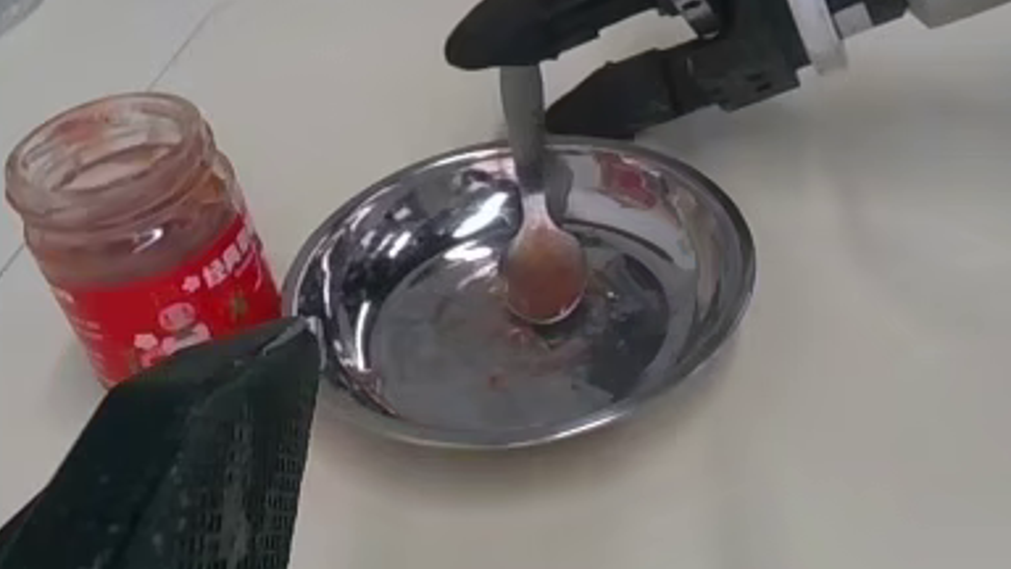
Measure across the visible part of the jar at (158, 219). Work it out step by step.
Real size ≈ 5.8 cm
Edge pixels: (39, 268), (236, 187)
Size in the image = √((236 - 39)² + (268 - 187)²) = 213 px
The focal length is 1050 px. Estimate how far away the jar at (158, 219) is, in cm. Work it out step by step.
Depth = focal length × real size / size in the image = 1050 × 5.8 / 213 = 28.6 cm
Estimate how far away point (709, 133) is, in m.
0.408
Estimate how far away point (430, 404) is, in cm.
30.2
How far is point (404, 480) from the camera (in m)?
0.291
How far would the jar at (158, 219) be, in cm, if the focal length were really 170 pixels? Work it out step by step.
Depth = focal length × real size / size in the image = 170 × 5.8 / 213 = 4.6 cm
